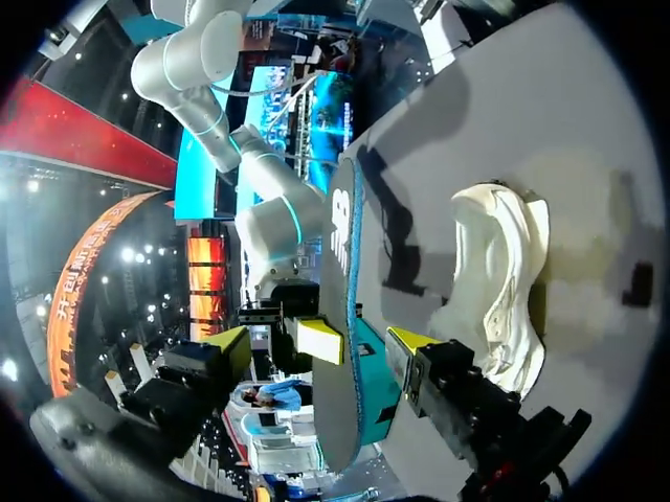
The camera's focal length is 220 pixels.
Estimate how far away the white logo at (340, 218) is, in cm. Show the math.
Real size ~ 4.8 cm
Endpoints: (339, 262), (342, 190)
Apparent size = sqrt((342 - 339)**2 + (262 - 190)**2) = 72 px
Distance = focal length * real size / apparent size = 220 * 4.8 / 72 = 14.7 cm
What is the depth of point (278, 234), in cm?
36.4
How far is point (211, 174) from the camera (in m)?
1.98
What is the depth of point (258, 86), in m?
2.01
